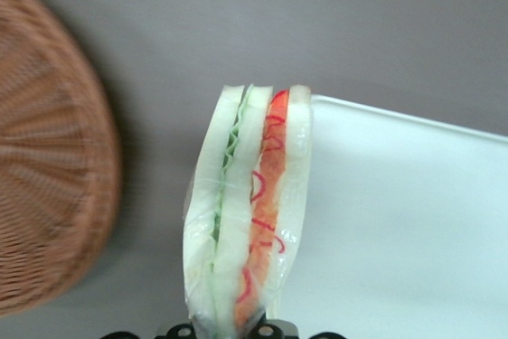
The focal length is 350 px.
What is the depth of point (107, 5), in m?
0.278
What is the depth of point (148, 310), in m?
0.363
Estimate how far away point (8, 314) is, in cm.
30.3
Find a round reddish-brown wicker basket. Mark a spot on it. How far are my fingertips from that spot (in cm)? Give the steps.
Where the fingertips would meet: at (235, 304), depth ≈ 16.3 cm
Round reddish-brown wicker basket: at (45, 168), depth ≈ 30.3 cm
Forward = object depth − fingertip depth = 30.3 − 16.3 = 14.0 cm
Right of the fingertips ≈ -17.6 cm
Down from the fingertips ≈ -7.3 cm
Distance = √(forward² + right² + down²) = √(14.0² + (-17.6)² + (-7.3)²) = 23.6 cm
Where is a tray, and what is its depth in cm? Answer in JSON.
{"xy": [420, 264], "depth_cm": 34.8}
